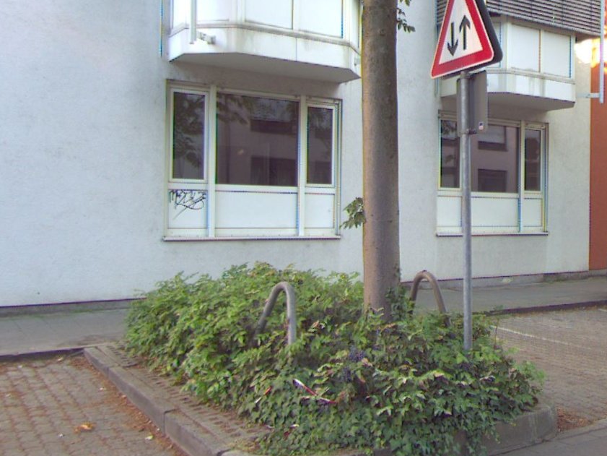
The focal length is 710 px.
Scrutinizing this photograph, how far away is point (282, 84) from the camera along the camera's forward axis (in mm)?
10976

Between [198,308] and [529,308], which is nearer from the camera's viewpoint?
[198,308]

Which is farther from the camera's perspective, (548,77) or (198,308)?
(548,77)

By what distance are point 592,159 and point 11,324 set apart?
37.1ft

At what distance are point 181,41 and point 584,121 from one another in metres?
8.68

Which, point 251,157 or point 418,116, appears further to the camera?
point 251,157

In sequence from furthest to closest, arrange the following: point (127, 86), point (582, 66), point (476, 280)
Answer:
point (582, 66)
point (476, 280)
point (127, 86)

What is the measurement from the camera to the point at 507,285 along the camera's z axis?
1220cm

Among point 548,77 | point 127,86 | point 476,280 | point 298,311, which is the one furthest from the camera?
point 476,280

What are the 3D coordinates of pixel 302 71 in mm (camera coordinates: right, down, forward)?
(-11, -2301, 11035)

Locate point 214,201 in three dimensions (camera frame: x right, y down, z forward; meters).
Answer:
(-1.26, -0.36, 10.69)

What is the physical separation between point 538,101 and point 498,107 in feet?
2.74

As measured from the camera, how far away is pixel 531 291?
36.9ft

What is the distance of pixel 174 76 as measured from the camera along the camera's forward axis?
10.3m

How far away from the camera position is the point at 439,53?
5095mm

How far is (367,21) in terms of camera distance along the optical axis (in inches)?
195

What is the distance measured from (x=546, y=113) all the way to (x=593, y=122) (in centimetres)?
179

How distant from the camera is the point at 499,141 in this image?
15946 millimetres

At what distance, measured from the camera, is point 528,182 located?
15106 mm

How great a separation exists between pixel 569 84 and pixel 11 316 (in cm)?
1054

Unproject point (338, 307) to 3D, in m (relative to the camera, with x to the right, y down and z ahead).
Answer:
(0.29, 0.62, 5.81)

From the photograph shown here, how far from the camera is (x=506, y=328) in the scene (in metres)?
8.73

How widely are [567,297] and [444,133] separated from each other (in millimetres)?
7425
